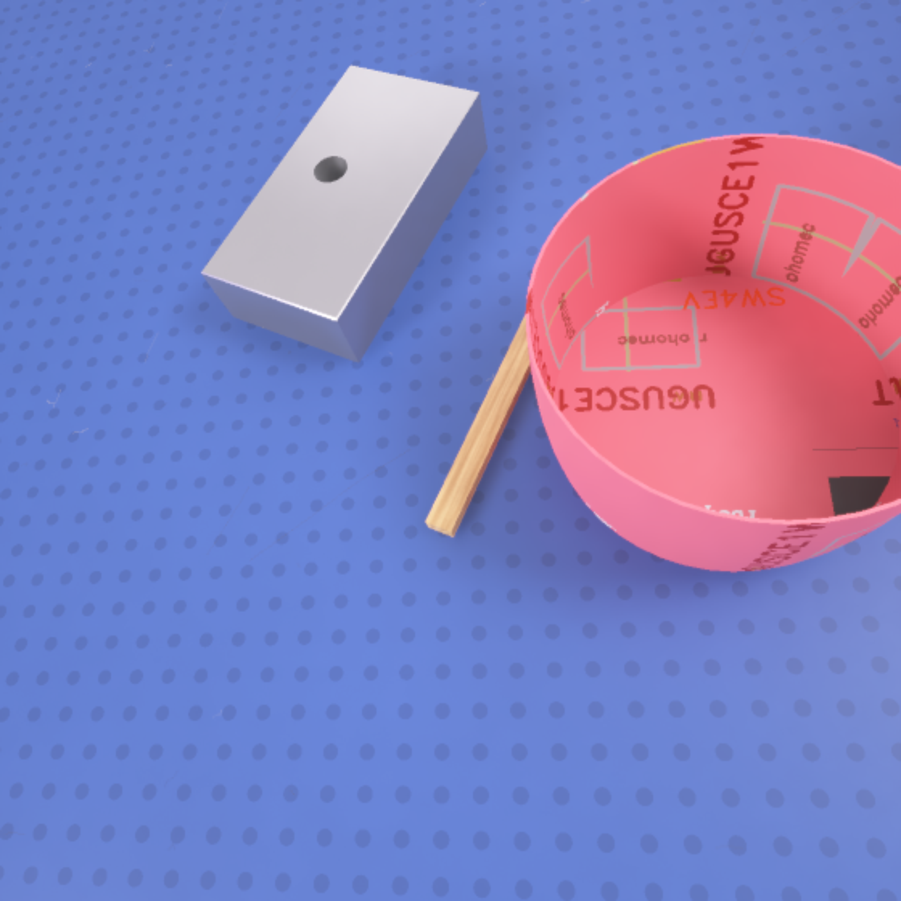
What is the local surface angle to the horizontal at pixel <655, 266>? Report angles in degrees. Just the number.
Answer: 81
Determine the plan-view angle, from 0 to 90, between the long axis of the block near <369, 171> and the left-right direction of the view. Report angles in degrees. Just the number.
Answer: 63
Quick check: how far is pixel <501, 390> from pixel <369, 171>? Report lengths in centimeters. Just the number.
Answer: 10.5
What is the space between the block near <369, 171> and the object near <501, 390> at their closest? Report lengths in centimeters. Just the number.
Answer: 5.4
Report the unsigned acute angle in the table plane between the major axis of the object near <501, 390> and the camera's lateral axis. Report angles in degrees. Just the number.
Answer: 65
